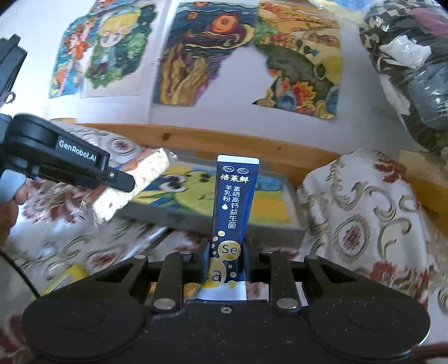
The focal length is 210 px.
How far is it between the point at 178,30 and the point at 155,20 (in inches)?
4.22

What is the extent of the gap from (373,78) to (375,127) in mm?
156

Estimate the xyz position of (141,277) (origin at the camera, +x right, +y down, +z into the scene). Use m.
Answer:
(-0.034, 0.034, 0.076)

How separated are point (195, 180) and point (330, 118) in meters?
0.410

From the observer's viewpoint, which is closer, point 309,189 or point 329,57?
point 309,189

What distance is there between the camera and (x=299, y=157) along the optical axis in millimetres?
484

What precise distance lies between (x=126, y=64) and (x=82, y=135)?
0.311m

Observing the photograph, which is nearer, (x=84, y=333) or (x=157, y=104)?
(x=84, y=333)

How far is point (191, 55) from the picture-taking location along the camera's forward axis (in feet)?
1.655

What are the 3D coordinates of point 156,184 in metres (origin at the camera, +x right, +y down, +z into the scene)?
(-0.147, -0.019, 0.427)

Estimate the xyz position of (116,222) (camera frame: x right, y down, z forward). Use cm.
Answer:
(-18.6, 4.9, 31.9)

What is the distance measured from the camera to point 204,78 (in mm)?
522

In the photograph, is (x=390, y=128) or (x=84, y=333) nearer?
(x=84, y=333)

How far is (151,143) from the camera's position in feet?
1.695

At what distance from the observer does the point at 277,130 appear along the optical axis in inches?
21.26

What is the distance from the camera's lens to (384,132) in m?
0.493

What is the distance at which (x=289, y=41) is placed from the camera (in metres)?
0.459

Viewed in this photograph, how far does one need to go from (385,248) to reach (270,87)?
48.2 centimetres

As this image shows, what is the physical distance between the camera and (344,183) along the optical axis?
34.8cm

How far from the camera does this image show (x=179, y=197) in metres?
0.387

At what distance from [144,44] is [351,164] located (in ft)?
2.199

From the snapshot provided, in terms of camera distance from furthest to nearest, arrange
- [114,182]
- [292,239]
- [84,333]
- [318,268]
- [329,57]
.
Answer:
[329,57]
[292,239]
[114,182]
[318,268]
[84,333]

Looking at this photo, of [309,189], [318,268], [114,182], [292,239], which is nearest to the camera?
[318,268]
